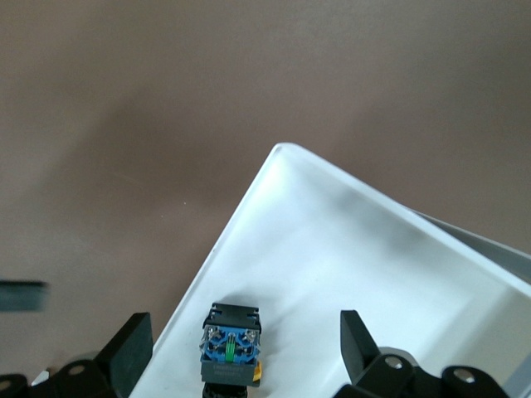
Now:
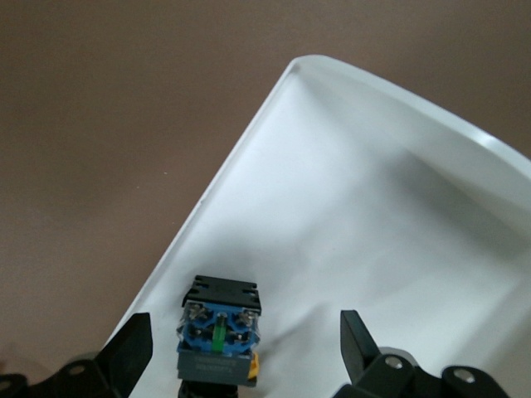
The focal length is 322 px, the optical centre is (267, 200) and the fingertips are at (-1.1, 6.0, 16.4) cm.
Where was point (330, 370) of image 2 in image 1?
[317, 373]
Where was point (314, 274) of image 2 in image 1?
[303, 300]
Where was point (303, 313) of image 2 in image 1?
[293, 331]
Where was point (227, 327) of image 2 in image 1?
[236, 343]
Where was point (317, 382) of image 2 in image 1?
[307, 383]
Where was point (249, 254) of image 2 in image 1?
[252, 285]
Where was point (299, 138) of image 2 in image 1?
[284, 202]
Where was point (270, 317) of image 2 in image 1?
[268, 334]
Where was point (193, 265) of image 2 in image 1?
[210, 295]
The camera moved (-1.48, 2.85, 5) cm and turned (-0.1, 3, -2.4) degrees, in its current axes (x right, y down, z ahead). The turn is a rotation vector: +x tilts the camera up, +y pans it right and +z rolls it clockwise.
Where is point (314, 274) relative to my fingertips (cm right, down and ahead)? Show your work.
Match in image 1: (303, 300)
Lens distortion: small
Without the rotation = (303, 300) rotated by (0.1, -3, 2.4) degrees = (282, 300)
Disparity in x = 282 - 314 = -32 px
Pixels from centre = 282 - 267 = 15 px
Depth = (focal length * move right - pixels from centre * move ahead) / disparity = (322 * (-1.48) - 15 * 5) / (-32) = (-476.56 - 75) / (-32) = -551.56 / (-32) = 17.2 cm
Right of the camera = (x - centre x) * depth / focal length = (314 - 267) * 17.2 / 322 = 2.5 cm
Down from the camera = (y - centre y) * depth / focal length = (274 - 200) * 17.2 / 322 = 4.0 cm
Offset = (right, down, depth) - fingertips = (2.5, 4.0, 17.2) - (-1.1, 6.0, 16.4) = (3.6, -2.0, 0.8) cm
Between the fingers? no
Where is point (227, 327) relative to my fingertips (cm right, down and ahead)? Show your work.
Match in image 1: (236, 343)
Lens distortion: small
Without the rotation = (236, 343) rotated by (0.1, -3, 2.4) degrees = (213, 342)
Disparity in y = 342 - 327 = 15 px
Pixels from centre = 342 - 200 = 142 px
Depth = (focal length * move down - pixels from centre * move ahead) / disparity = (322 * 2.85 - 142 * 5) / 15 = (917.7 - 710) / 15 = 207.7 / 15 = 13.8 cm
Right of the camera = (x - centre x) * depth / focal length = (227 - 267) * 13.8 / 322 = -1.7 cm
Down from the camera = (y - centre y) * depth / focal length = (327 - 200) * 13.8 / 322 = 5.4 cm
Offset = (right, down, depth) - fingertips = (-1.7, 5.4, 13.8) - (-1.1, 6.0, 16.4) = (-0.6, -0.6, -2.6) cm
Between the fingers? yes
